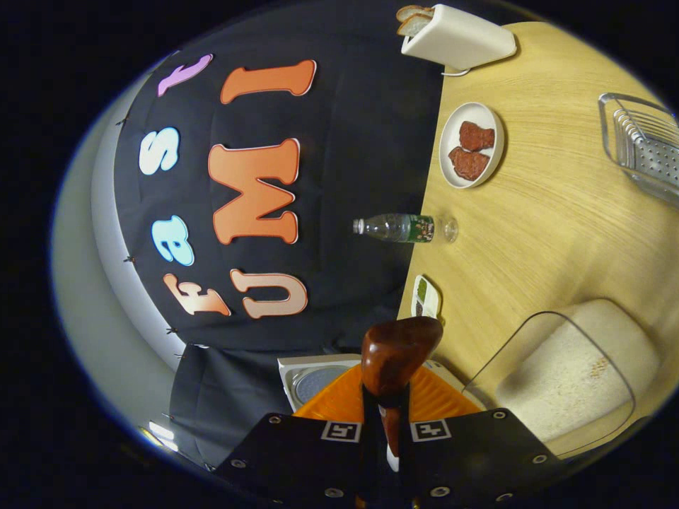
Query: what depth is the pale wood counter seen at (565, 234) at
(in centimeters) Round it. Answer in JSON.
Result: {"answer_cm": 17}
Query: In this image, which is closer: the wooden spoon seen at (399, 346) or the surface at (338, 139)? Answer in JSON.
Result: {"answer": "wooden spoon seen at (399, 346)"}
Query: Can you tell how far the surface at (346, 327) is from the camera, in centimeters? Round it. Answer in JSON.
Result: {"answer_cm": 103}
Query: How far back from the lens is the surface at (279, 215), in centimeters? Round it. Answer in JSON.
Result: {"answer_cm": 72}
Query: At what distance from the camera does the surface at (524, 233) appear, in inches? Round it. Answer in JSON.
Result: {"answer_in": 10}
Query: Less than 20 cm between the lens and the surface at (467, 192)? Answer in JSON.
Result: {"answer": false}
